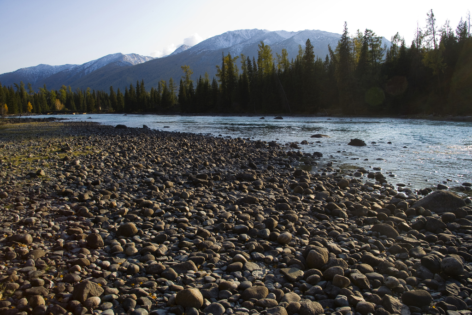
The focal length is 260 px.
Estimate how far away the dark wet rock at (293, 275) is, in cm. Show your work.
Edge pixels: (280, 272), (303, 271)
Real span ≈ 30.0 cm
Span in pixels = √((303 − 280)² + (272 − 271)²) = 23 px
Depth = focal length × real span ÷ span in pixels = 260 × 30.0 ÷ 23 = 339.1 cm
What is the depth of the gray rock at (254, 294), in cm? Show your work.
Edge pixels: (241, 294), (268, 292)
Real span ≈ 30.2 cm
Span in pixels = √((268 − 241)² + (294 − 292)²) = 27 px
Depth = focal length × real span ÷ span in pixels = 260 × 30.2 ÷ 27 = 290.8 cm
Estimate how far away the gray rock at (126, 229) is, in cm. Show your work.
Edge pixels: (116, 234), (136, 227)
Real span ≈ 35.0 cm
Span in pixels = √((136 − 116)² + (234 − 227)²) = 21 px
Depth = focal length × real span ÷ span in pixels = 260 × 35.0 ÷ 21 = 433.3 cm
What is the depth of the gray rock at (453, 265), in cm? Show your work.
Edge pixels: (440, 266), (463, 266)
Real span ≈ 29.3 cm
Span in pixels = 463 − 440 = 23 px
Depth = focal length × real span ÷ span in pixels = 260 × 29.3 ÷ 23 = 331.2 cm
